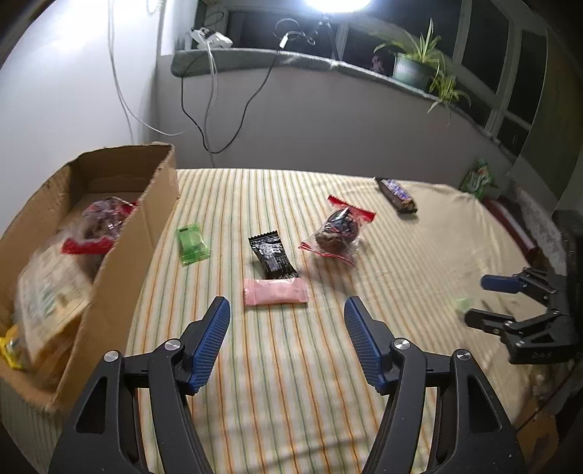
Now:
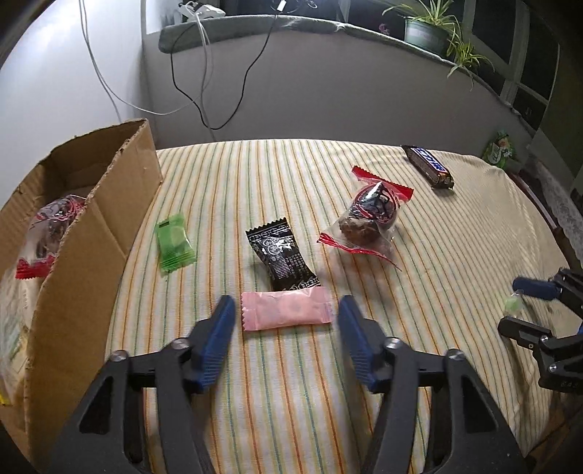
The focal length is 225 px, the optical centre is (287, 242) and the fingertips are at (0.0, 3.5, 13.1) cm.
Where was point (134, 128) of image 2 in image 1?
[163, 151]
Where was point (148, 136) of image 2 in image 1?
[173, 159]
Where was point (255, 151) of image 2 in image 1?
[254, 179]
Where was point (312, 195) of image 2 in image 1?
[297, 215]
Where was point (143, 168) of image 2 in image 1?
[169, 184]
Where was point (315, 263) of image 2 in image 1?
[297, 264]
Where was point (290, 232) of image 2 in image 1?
[280, 241]
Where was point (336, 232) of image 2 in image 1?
[313, 242]
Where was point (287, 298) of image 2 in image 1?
[276, 284]
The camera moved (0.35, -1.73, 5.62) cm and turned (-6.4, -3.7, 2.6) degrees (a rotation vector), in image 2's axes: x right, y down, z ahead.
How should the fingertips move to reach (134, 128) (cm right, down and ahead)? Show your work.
Match in image 1: (163, 151)
Lens distortion: too large to triangulate
Depth by eye ≈ 14.3 cm
Right of the camera ≈ -13.3 cm
Down from the camera ≈ -9.9 cm
Offset = (right, down, depth) − fingertips = (-13.3, -9.9, 14.3) − (0.0, 3.5, 13.1) = (-13.3, -13.4, 1.2) cm
Would closing now pinch that exact spot? no
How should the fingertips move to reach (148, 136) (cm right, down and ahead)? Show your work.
Match in image 1: (173, 159)
Lens distortion: too large to triangulate
Depth by eye ≈ 14.0 cm
Right of the camera ≈ -11.2 cm
Down from the camera ≈ -8.5 cm
Offset = (right, down, depth) − fingertips = (-11.2, -8.5, 14.0) − (0.0, 3.5, 13.1) = (-11.2, -12.0, 0.9) cm
Would closing now pinch that exact spot? no
